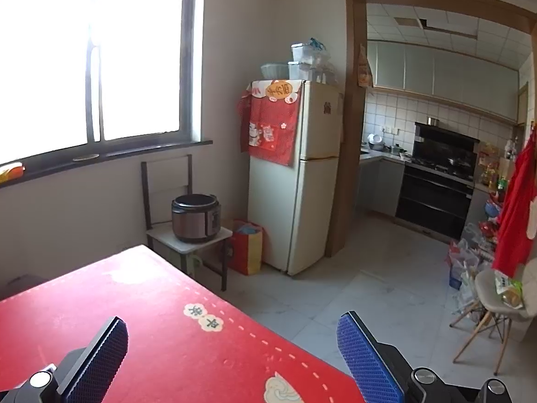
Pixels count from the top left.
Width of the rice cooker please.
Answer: That'd be about 26 cm.
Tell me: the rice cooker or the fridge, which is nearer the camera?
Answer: The rice cooker, by the look of it.
